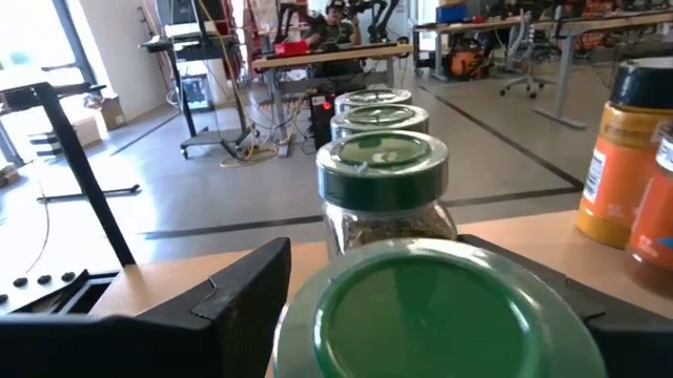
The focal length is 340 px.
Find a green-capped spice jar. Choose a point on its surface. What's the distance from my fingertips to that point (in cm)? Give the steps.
Where the fingertips would meet: pixel (370, 251), depth: about 11.0 cm
Green-capped spice jar: pixel (382, 167), depth: about 10.5 cm
Forward = object depth - fingertip depth = 10.5 - 11.0 = -0.5 cm
Right of the fingertips: about 0.3 cm
Down from the fingertips: about -2.7 cm
Distance = sqrt(forward^2 + right^2 + down^2) = sqrt((-0.5)^2 + 0.3^2 + (-2.7)^2) = 2.8 cm
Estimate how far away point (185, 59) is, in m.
2.785
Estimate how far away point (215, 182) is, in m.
2.554
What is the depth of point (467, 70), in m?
4.278
